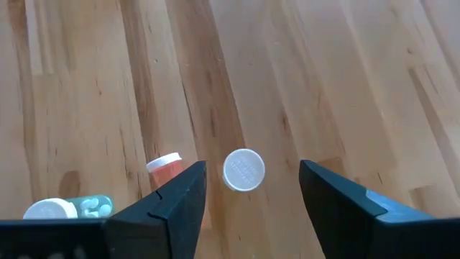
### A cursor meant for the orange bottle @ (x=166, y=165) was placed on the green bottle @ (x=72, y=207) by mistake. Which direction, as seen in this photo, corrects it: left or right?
right

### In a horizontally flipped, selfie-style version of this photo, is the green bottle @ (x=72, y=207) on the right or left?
right

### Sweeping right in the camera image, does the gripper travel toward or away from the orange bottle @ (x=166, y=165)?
away from

